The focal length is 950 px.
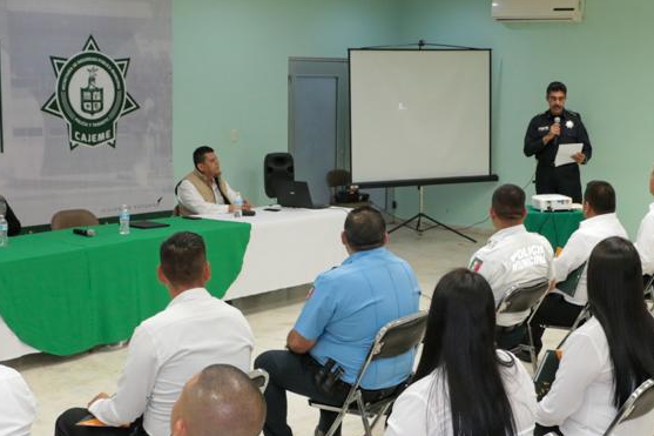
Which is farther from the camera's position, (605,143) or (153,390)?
(605,143)

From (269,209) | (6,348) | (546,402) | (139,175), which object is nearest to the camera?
(546,402)

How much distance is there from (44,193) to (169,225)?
220cm

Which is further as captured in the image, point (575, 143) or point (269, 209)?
point (575, 143)

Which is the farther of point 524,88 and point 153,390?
point 524,88

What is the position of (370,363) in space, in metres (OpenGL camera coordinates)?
(0.18, -0.62, -3.99)

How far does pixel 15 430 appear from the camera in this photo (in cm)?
267

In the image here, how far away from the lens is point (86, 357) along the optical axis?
19.3ft

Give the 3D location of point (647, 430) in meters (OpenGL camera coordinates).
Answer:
(1.13, -0.75, -3.27)

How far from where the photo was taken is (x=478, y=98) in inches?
424

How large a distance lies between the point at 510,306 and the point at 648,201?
5653 mm

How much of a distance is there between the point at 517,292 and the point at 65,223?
343cm

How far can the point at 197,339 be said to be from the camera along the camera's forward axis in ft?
10.7

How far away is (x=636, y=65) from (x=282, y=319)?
5.17 meters

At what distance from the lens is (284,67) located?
1033cm

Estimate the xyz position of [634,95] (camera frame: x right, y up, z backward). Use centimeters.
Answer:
(322, 128, -986)

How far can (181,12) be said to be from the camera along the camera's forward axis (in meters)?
9.32

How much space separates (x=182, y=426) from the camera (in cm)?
200

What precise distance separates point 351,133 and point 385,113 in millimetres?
496

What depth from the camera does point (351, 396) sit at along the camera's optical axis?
13.0ft

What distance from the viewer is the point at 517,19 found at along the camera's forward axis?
10.5m

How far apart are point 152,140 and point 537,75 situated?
435 cm

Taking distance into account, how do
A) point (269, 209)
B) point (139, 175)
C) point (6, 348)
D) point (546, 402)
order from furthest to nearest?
1. point (139, 175)
2. point (269, 209)
3. point (6, 348)
4. point (546, 402)
